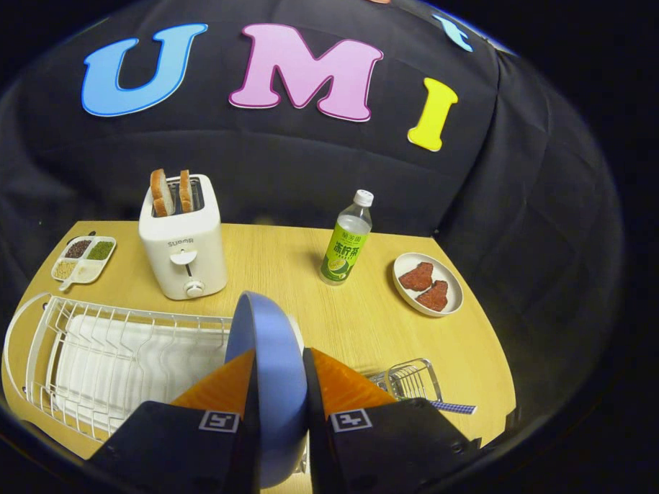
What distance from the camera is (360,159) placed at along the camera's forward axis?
59.2cm

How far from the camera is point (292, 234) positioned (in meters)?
0.564

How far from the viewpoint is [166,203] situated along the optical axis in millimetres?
276

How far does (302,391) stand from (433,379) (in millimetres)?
251

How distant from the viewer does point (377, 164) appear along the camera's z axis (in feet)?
2.038

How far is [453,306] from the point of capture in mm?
482

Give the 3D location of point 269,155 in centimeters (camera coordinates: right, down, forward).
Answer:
(-13.2, -24.7, 50.1)

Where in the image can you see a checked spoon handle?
(454,407)

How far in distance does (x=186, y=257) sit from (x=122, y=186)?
1.295 ft

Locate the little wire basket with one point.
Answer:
[410, 379]

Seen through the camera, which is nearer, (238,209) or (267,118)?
(267,118)

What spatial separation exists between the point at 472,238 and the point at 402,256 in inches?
20.75

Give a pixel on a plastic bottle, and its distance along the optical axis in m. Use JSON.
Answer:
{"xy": [348, 240], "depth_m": 0.389}

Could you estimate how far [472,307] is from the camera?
51.7cm

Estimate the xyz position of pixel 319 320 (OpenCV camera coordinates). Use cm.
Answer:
(-1.4, 14.3, 38.3)

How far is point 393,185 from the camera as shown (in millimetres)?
696

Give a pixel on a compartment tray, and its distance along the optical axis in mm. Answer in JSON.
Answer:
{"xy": [83, 258], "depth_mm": 287}

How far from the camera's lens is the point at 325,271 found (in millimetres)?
446

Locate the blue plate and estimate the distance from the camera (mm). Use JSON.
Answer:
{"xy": [268, 362], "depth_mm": 97}

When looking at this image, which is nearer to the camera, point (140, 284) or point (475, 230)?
point (140, 284)

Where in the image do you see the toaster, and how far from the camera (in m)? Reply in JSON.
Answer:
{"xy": [182, 240], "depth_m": 0.255}

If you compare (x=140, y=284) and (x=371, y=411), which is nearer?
(x=371, y=411)
